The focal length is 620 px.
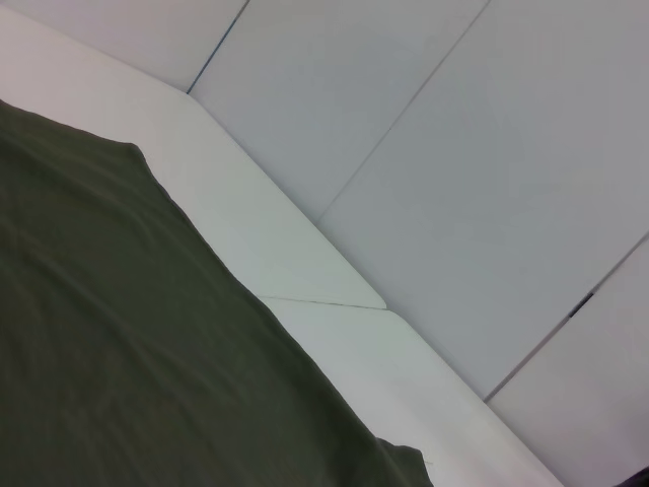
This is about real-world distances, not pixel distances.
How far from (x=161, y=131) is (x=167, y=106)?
147 millimetres

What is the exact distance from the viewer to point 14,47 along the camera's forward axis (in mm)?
755

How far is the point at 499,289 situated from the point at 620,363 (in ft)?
0.550

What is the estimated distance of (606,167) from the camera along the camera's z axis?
0.775 m

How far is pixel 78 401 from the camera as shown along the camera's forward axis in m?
0.349

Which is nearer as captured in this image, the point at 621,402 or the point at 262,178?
the point at 621,402

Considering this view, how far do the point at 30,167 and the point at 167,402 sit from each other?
0.836 feet

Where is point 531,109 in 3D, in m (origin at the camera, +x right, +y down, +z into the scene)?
(0.286, -0.185, 0.833)

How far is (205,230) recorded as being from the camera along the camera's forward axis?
2.225 ft

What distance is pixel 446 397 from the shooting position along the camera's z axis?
74.6cm

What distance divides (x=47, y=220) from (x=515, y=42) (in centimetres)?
66.2

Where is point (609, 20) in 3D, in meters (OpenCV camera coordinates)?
(0.371, -0.288, 0.792)

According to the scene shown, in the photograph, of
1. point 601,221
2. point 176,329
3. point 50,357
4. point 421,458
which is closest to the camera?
point 50,357

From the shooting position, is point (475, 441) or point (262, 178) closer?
point (475, 441)

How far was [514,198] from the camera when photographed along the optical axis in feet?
2.732

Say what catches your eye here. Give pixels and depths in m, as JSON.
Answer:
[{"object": "pale panelled wall", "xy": [477, 152], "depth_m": 0.869}]

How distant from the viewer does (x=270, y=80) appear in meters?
1.079

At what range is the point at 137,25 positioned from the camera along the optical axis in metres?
1.002
